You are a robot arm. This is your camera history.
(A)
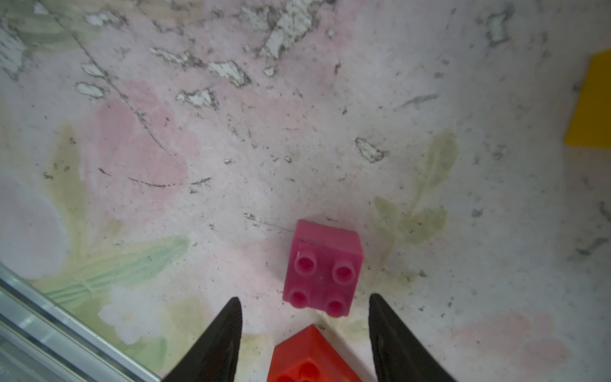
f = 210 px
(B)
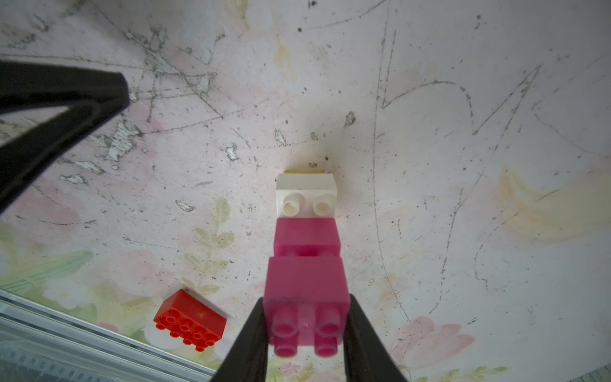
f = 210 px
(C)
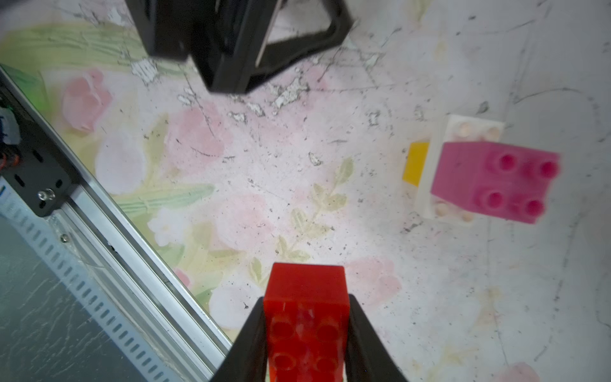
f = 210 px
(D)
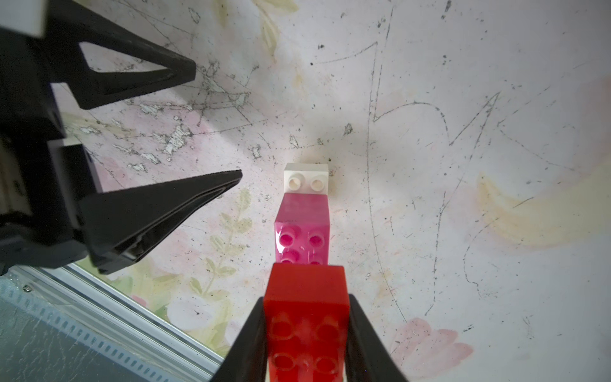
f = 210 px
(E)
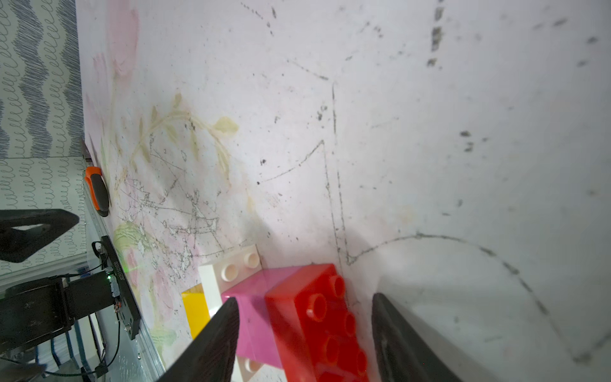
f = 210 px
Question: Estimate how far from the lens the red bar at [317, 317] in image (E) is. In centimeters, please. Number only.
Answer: 8.3

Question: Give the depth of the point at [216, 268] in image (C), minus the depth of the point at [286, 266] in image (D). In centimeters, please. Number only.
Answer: 14.4

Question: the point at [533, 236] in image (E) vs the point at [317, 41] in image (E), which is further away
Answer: point at [317, 41] in image (E)

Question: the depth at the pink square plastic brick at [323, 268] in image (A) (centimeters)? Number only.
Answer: 9.3

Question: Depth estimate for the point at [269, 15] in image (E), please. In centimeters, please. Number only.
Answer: 11.3

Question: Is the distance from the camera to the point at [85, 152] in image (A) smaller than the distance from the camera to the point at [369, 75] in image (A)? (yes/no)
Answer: no

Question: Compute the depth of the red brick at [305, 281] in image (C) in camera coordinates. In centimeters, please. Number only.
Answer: 8.5

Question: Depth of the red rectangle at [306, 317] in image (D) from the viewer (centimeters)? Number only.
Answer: 7.9

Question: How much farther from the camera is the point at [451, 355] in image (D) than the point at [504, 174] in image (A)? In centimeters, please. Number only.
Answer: 18.9

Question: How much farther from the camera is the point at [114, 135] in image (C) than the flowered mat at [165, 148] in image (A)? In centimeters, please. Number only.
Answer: 11.9

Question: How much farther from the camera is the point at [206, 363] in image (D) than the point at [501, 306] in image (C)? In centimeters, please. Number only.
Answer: 12.0

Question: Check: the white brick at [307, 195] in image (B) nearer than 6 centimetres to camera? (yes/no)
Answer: no

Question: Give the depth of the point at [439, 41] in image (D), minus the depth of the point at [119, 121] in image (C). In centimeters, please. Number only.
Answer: -5.9

